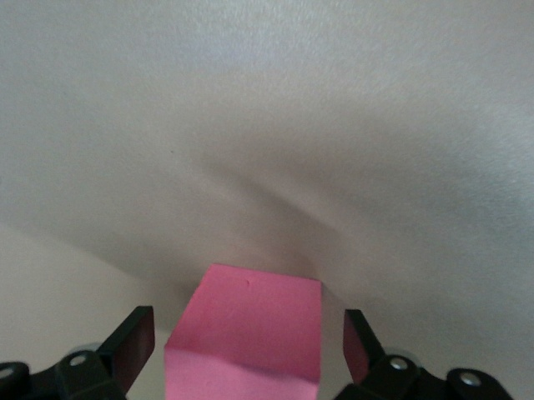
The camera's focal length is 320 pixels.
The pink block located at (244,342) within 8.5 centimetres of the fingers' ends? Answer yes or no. yes
